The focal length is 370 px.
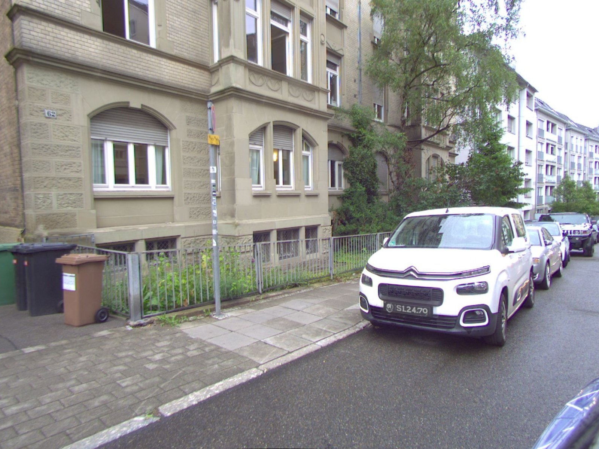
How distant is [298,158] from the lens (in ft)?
38.0

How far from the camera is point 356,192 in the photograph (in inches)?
623

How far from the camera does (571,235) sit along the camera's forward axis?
1432 cm

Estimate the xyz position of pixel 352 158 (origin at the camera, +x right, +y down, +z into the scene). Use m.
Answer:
(2.26, -2.70, 15.97)

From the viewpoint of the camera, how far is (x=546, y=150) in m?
50.7

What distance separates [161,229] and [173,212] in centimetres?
62

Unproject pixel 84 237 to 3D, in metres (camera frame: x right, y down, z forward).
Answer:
(-4.49, 0.26, 7.54)

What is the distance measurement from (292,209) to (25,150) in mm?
6794

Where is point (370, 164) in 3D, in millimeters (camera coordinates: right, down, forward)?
(3133, -2557, 16648)

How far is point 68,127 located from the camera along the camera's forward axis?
23.8ft

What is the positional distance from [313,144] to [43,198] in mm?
7893

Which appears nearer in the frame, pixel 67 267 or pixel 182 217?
pixel 67 267

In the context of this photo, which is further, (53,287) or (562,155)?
(562,155)

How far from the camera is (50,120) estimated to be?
6993 mm

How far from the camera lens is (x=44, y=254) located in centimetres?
538

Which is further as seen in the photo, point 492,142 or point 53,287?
point 492,142

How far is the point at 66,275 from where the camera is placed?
4847 mm

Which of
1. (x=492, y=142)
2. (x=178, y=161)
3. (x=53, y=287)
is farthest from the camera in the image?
(x=492, y=142)

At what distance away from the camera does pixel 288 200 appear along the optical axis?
11192 mm

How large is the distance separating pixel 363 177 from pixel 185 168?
8933 mm

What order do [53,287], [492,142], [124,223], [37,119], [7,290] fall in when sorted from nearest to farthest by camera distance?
[53,287] < [7,290] < [37,119] < [124,223] < [492,142]

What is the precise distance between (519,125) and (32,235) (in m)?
42.3

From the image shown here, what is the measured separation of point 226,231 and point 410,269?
241 inches
